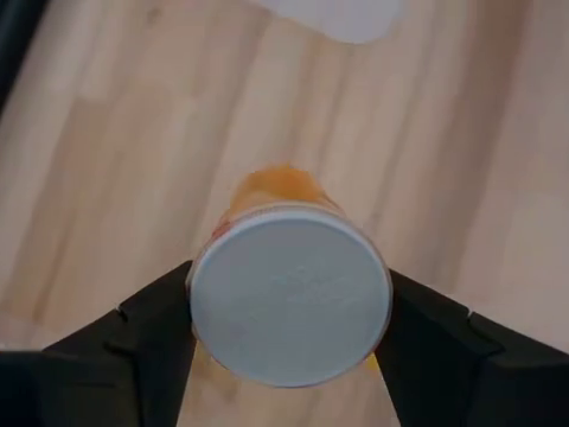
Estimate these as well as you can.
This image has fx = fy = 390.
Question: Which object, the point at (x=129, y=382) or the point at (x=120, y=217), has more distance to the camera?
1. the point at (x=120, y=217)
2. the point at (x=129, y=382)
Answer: 1

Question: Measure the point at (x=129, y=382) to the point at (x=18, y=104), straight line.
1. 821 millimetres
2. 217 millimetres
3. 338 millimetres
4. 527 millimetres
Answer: 2

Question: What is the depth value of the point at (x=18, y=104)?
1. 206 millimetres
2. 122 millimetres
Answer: 1

